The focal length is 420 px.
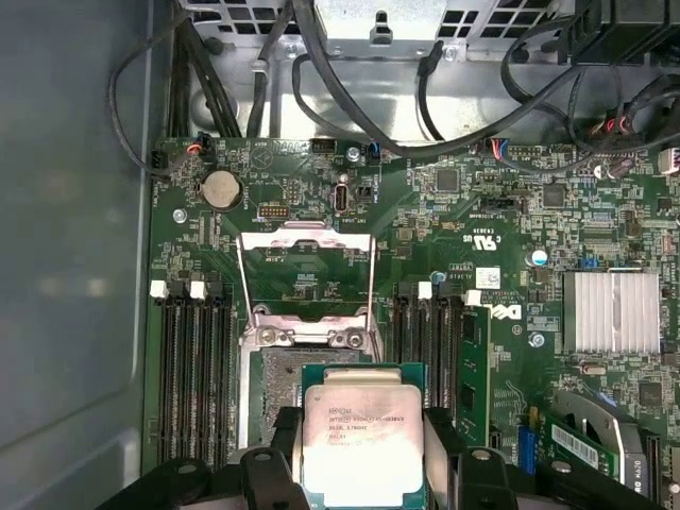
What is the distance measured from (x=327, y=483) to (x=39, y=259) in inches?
5.16

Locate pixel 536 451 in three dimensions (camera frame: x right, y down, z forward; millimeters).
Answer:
(99, 96, 209)

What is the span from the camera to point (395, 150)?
0.693 feet

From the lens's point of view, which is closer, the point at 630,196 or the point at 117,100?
the point at 117,100

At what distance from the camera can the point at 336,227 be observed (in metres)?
0.23

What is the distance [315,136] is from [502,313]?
0.14m

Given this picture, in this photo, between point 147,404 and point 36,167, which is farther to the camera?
point 147,404

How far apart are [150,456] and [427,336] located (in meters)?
0.16

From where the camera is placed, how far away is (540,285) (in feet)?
0.74

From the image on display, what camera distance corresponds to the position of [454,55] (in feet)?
0.81

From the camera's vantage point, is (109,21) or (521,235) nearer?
(109,21)

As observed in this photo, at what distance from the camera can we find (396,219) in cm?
23.0

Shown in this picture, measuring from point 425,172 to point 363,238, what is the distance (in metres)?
0.05

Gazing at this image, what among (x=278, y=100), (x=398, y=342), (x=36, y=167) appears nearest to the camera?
(x=36, y=167)

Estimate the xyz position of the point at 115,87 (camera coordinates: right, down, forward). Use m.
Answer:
(-0.103, -0.080, 0.193)

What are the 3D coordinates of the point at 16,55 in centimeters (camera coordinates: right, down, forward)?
(-10.4, -6.6, 13.6)

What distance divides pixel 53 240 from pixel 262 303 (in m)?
0.10

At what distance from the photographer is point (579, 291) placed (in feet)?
0.71

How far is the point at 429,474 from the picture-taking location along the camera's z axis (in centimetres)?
13.8

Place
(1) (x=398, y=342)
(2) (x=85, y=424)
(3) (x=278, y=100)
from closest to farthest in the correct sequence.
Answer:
(2) (x=85, y=424) < (1) (x=398, y=342) < (3) (x=278, y=100)

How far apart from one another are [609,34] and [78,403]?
262mm

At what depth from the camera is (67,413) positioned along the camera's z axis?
0.554 feet

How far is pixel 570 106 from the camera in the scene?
0.22 metres
